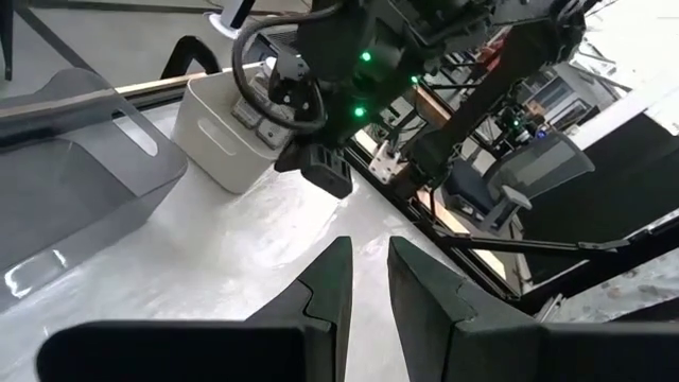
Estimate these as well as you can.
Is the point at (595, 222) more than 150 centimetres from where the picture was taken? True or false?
True.

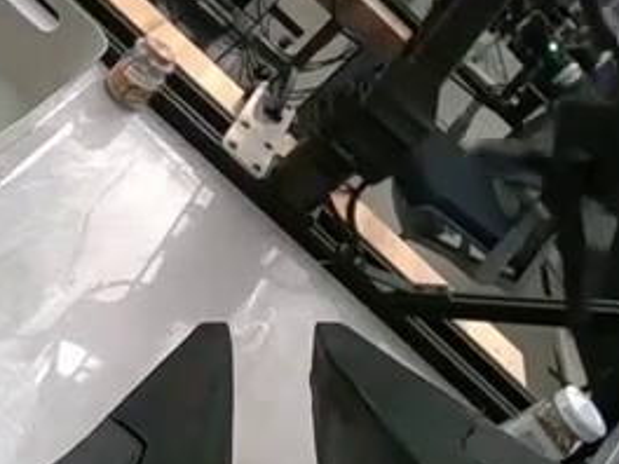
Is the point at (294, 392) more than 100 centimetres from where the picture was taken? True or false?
False.

